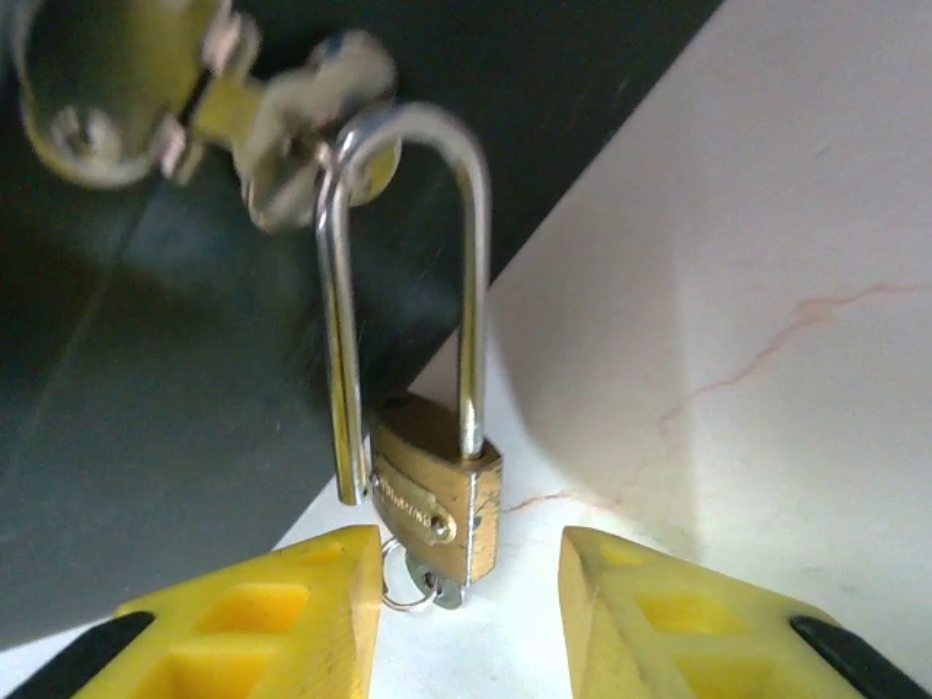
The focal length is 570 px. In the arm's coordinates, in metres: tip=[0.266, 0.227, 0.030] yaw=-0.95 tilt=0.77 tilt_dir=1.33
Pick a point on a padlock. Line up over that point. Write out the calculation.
Padlock: at (431, 472)
Where the gripper would land: (491, 545)
Gap right in the image ≈ -0.007 m
Gap up in the image ≈ 0.013 m
Image right, in the arm's axes = (cos(yaw), sin(yaw)) = (cos(-0.95), sin(-0.95)) = (0.582, -0.813)
Image up, in the arm's axes = (-sin(yaw), cos(yaw)) = (0.813, 0.582)
Move = gap right · image right + gap up · image up = -0.007 · (0.582, -0.813) + 0.013 · (0.813, 0.582) = (0.006, 0.013) m
New position = tip + move = (0.266, 0.227) + (0.006, 0.013) = (0.272, 0.240) m
Distance to move = √(0.006² + 0.013²) = 0.014 m
Already lined up (within 0.02 m)? 0.014 < 0.02, so yes
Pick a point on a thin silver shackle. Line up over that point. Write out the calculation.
Thin silver shackle: at (425, 124)
Where the gripper would land: (491, 545)
Gap right in the image ≈ 0.013 m (measured parallel to the ground, though from here the point appears left of the landing spot)
Gap up in the image ≈ 0.057 m
Image right, in the arm's axes = (cos(yaw), sin(yaw)) = (cos(-0.95), sin(-0.95)) = (0.582, -0.813)
Image up, in the arm's axes = (-sin(yaw), cos(yaw)) = (0.813, 0.582)
Move = gap right · image right + gap up · image up = 0.013 · (0.582, -0.813) + 0.057 · (0.813, 0.582) = (0.054, 0.023) m
New position = tip + move = (0.266, 0.227) + (0.054, 0.023) = (0.320, 0.250) m
Distance to move = √(0.054² + 0.023²) = 0.059 m
Already lined up (within 0.02 m)? 0.059 ≥ 0.02, so no
